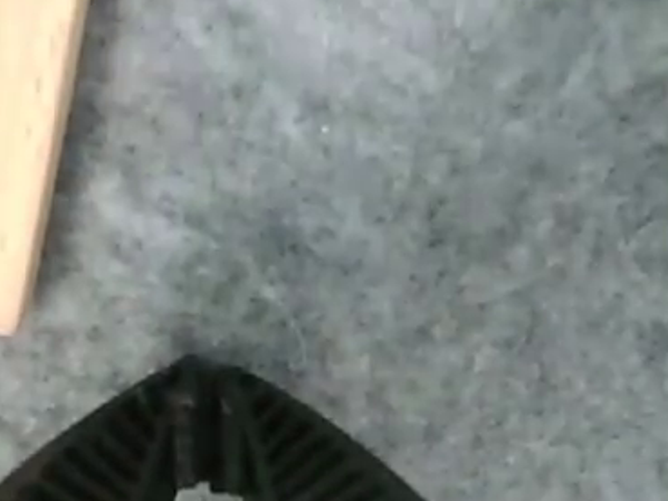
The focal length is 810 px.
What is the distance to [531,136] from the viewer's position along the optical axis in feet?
0.363

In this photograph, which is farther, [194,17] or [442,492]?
[442,492]

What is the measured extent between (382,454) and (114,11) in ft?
0.241

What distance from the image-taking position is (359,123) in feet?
0.354

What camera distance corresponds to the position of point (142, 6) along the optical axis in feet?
0.331

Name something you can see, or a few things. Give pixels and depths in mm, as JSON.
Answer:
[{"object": "tray", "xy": [49, 89], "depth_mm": 95}, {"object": "carpet", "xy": [493, 89], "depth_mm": 108}]

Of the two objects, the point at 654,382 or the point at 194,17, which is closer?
the point at 194,17

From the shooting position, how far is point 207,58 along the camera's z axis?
104 mm

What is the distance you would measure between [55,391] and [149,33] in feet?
0.171

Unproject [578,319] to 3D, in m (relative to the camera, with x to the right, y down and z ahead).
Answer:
(0.035, 0.010, 0.119)

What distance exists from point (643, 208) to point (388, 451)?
5.0 centimetres

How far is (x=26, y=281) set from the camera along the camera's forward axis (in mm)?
102

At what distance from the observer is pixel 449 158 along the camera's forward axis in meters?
0.110

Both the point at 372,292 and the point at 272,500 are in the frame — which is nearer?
the point at 272,500

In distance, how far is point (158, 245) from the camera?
0.110 meters

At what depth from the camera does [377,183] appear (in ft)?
0.362

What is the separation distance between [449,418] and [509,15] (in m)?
0.057

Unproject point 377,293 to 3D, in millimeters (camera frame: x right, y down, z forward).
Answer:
(6, 6, 115)
